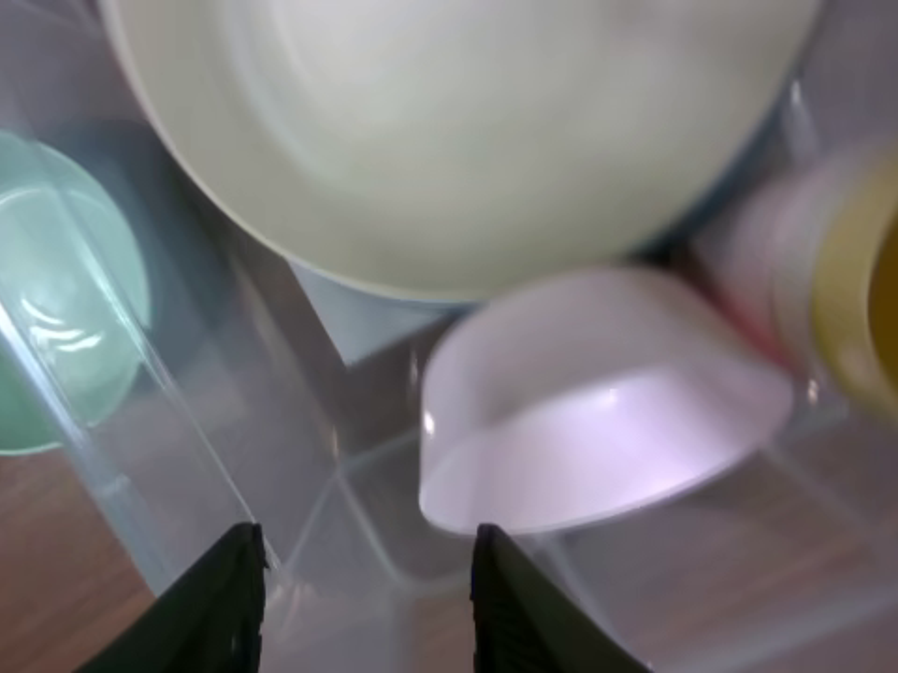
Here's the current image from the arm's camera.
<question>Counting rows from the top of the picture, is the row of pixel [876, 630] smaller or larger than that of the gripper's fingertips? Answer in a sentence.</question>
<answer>The row number is larger for pixel [876, 630].</answer>
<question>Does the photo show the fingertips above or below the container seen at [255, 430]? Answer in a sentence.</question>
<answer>In the photo, the fingertips are below the container seen at [255, 430].</answer>
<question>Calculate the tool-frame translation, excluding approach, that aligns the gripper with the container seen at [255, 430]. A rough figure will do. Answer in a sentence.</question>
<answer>Aligning the claw with the container seen at [255, 430] in gripper coordinates takes 52 mm to the left and 86 mm down.</answer>
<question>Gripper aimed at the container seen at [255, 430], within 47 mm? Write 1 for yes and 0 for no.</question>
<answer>0</answer>
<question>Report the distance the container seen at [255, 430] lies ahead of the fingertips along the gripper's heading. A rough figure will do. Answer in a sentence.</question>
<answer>The remaining forward travel before the fingers are even with the container seen at [255, 430] is 157 mm.</answer>
